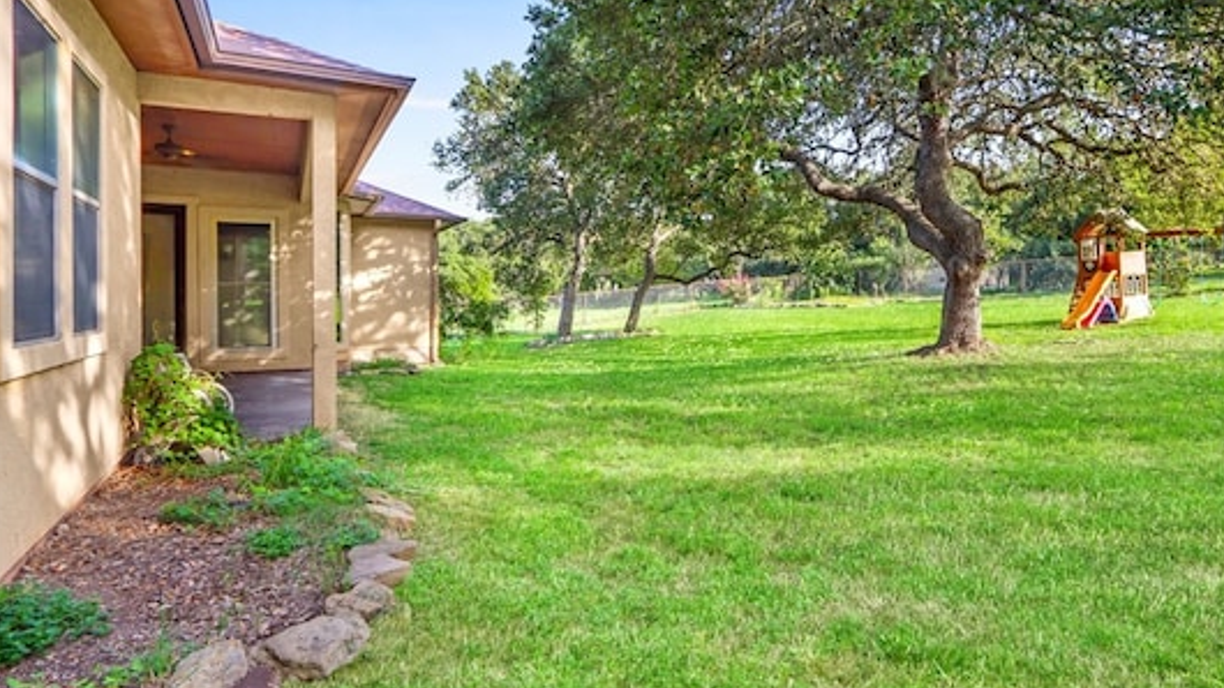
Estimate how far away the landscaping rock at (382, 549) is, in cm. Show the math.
Endpoints: (348, 551), (417, 547)
True size ~ 31.6 cm
Size in the image = sqrt((417 - 348)**2 + (551 - 547)**2) = 69 px
Focal length ~ 870 px
Distance from the camera = focal length * true size / size in the image = 870 * 31.6 / 69 = 398.4 cm
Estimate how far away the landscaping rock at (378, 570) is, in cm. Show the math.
Endpoints: (348, 568), (410, 572)
True size ~ 26.1 cm
Size in the image = sqrt((410 - 348)**2 + (572 - 568)**2) = 62 px
Distance from the camera = focal length * true size / size in the image = 870 * 26.1 / 62 = 366.2 cm
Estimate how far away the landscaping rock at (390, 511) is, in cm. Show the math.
Endpoints: (364, 498), (415, 522)
True size ~ 29.9 cm
Size in the image = sqrt((415 - 364)**2 + (522 - 498)**2) = 56 px
Distance from the camera = focal length * true size / size in the image = 870 * 29.9 / 56 = 464.5 cm
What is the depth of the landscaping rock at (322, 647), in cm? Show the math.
Endpoints: (275, 661), (367, 626)
True size ~ 33.4 cm
Size in the image = sqrt((367 - 275)**2 + (661 - 626)**2) = 98 px
Distance from the camera = focal length * true size / size in the image = 870 * 33.4 / 98 = 296.5 cm
